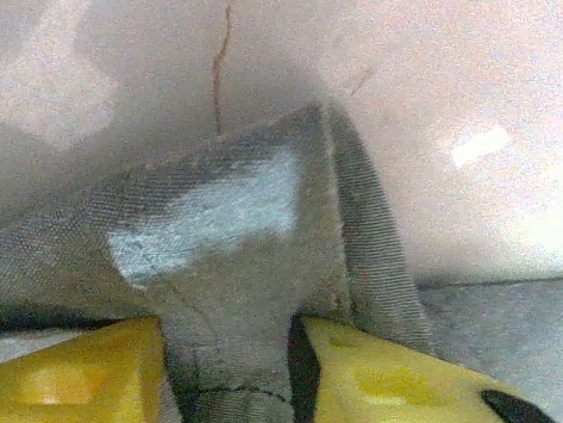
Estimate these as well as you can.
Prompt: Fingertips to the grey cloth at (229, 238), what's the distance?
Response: about 2.5 centimeters

